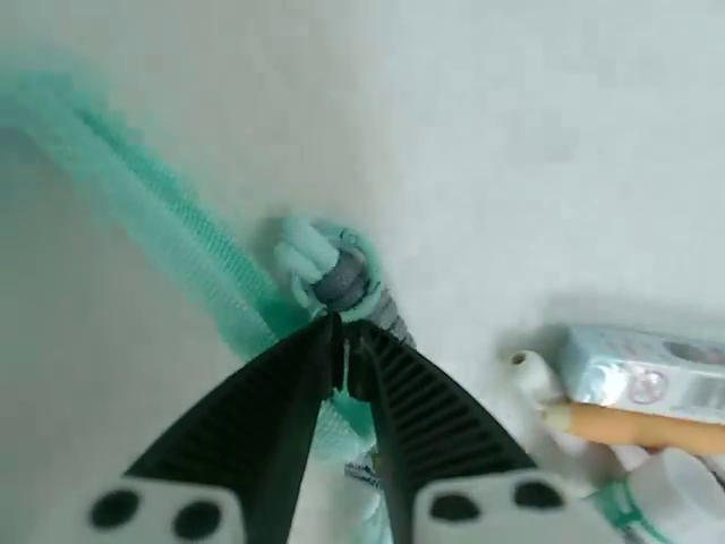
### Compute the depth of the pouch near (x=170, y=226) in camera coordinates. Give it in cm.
13

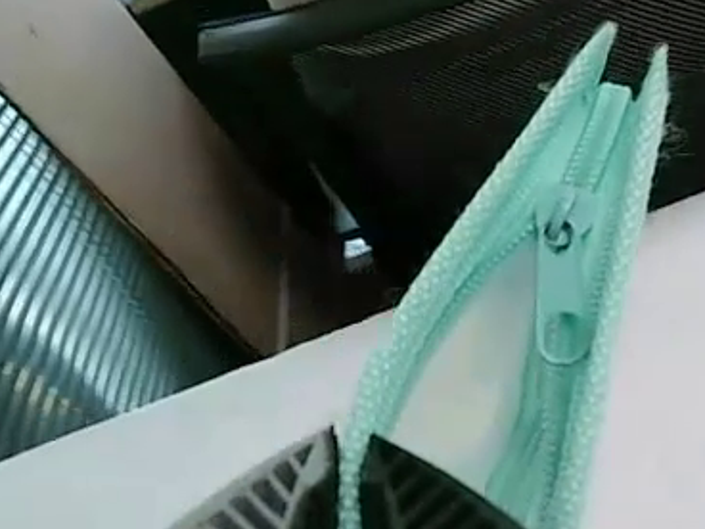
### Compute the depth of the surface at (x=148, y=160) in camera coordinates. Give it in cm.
124

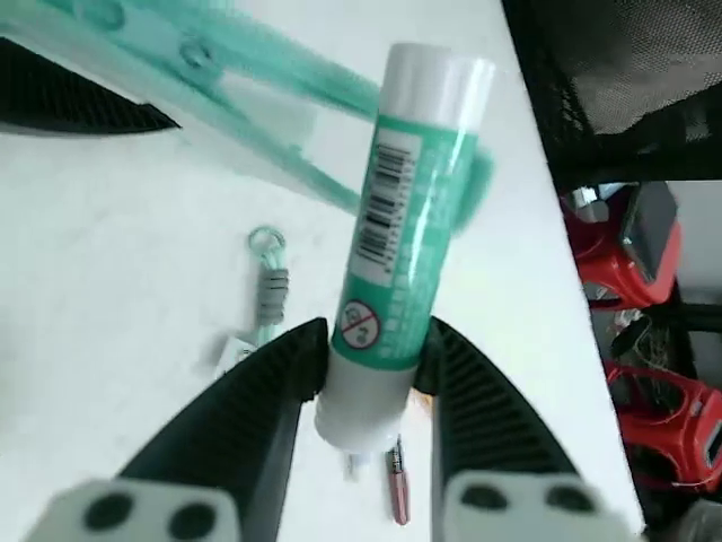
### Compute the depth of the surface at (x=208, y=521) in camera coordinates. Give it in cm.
7

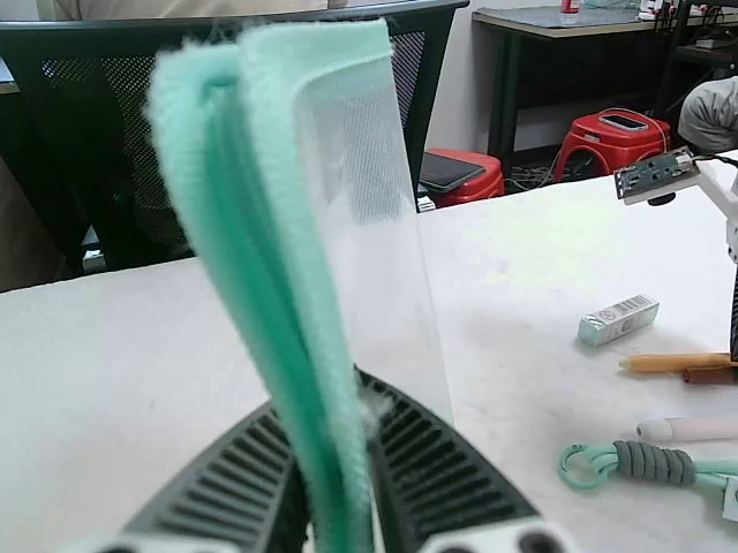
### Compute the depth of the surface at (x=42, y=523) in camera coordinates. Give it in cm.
26

